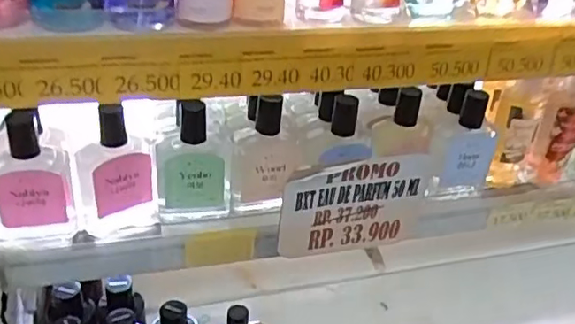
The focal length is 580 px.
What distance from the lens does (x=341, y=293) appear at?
0.77 metres

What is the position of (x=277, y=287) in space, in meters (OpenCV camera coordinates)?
(-0.013, 0.164, 0.766)

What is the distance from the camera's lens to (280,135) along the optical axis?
1.631 ft

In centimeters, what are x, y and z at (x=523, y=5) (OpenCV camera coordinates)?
(18.6, -12.3, 46.0)

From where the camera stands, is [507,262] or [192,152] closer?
[192,152]

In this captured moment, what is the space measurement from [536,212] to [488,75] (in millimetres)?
215

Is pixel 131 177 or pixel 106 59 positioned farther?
pixel 131 177

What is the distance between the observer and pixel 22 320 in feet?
1.99

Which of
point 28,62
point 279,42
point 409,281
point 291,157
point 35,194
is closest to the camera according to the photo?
point 28,62

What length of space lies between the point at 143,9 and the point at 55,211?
7.33 inches

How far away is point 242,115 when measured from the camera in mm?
495

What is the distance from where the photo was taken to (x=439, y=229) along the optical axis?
55.0 cm

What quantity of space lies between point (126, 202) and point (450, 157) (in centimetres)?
28.4

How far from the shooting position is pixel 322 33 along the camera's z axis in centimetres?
35.6

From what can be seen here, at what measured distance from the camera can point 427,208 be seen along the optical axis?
1.750 feet

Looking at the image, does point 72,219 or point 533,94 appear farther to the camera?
point 533,94

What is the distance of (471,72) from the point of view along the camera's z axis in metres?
0.40

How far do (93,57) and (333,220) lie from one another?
0.822 feet

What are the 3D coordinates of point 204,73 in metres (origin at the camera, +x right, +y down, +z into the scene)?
(-0.050, -0.053, 0.351)

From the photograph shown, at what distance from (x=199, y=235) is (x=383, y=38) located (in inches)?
8.71

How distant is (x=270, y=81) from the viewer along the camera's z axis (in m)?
0.36

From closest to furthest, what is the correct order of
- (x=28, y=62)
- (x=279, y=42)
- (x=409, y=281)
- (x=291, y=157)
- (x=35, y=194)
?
(x=28, y=62) → (x=279, y=42) → (x=35, y=194) → (x=291, y=157) → (x=409, y=281)

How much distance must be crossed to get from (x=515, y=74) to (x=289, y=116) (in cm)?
19.4
